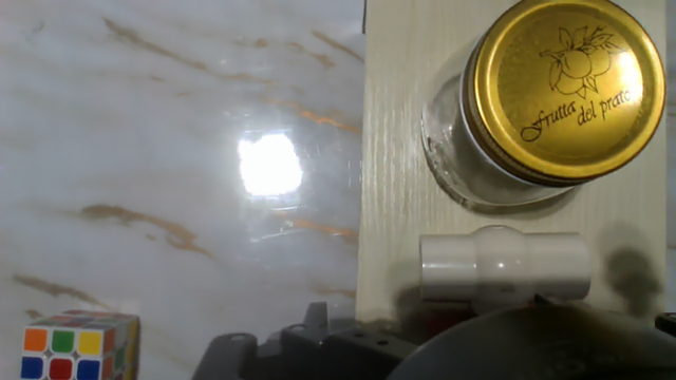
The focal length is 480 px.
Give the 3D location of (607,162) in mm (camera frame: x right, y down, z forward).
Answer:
(94, -11, 171)

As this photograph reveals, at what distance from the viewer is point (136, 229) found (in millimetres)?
386

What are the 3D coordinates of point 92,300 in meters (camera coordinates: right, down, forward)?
(-0.201, 0.086, 0.381)

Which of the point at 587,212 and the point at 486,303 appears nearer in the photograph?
the point at 486,303

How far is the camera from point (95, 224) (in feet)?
1.264

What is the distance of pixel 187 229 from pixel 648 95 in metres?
0.325

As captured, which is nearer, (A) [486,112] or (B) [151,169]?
(A) [486,112]

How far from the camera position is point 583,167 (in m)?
0.171

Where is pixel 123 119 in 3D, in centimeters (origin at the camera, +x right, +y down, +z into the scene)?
(-18.1, -5.9, 39.1)

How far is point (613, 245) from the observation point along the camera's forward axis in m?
0.259

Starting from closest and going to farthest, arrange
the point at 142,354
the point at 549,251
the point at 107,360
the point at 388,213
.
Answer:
the point at 549,251 → the point at 388,213 → the point at 107,360 → the point at 142,354

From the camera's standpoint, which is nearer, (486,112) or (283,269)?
(486,112)

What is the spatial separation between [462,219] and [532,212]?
3.8 centimetres

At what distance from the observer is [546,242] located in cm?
22.8

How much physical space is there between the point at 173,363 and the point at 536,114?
1.096 feet

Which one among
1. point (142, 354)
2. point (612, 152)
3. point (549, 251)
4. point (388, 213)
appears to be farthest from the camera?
point (142, 354)

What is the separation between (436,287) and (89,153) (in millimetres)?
308

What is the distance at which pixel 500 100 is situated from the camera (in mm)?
172

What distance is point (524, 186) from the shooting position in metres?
0.196

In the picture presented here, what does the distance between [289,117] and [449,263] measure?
0.707 feet

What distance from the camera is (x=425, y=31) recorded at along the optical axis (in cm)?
26.5

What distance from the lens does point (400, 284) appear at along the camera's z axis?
25.7 cm

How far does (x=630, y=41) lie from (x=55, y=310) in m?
0.419
